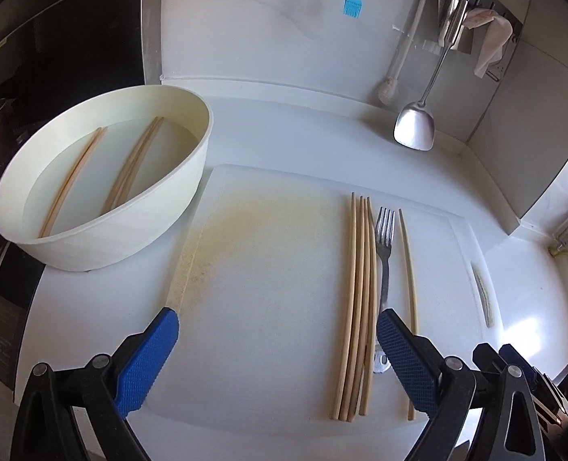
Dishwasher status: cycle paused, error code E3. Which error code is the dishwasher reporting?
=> The dishwasher is reporting error code E3.
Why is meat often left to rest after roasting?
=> So it keeps more of its juices
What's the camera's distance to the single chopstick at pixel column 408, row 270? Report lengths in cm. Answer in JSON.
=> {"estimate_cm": 24.2}
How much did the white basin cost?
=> Can't tell from the photo
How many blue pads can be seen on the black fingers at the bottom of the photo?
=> There are two blue pads.
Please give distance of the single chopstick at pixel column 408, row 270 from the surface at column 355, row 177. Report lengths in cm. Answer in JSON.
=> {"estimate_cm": 15.4}
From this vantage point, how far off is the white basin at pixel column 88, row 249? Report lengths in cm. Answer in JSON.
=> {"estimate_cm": 15.1}
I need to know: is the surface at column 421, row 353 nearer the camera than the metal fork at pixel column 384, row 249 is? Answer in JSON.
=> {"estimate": true}
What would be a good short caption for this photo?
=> Robot gripper over kitchen utensils
